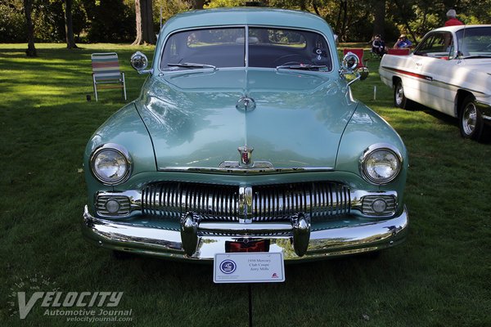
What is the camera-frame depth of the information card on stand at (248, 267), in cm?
240.4
